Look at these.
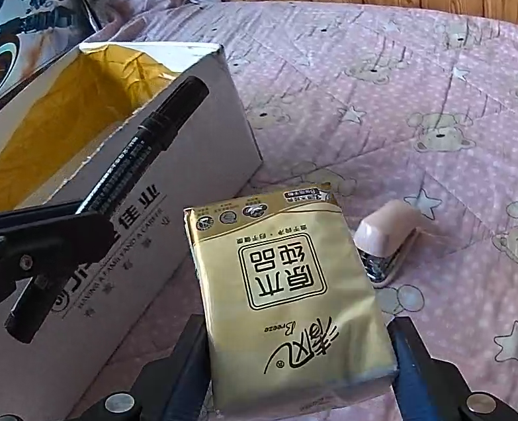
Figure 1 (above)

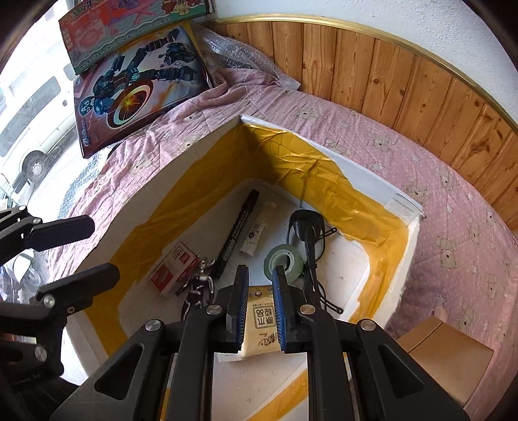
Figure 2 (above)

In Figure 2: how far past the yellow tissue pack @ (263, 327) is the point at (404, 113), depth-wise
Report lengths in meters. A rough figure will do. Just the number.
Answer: 0.15
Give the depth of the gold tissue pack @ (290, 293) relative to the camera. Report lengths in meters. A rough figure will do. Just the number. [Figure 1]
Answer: 0.12
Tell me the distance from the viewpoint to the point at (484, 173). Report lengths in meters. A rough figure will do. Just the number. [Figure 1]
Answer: 0.29
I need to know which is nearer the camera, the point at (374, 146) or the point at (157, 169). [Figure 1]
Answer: point at (157, 169)
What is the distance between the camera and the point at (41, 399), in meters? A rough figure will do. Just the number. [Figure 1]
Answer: 0.23
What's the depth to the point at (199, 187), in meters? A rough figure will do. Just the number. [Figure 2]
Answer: 0.23
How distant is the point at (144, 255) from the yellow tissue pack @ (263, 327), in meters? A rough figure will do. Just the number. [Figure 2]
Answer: 0.16
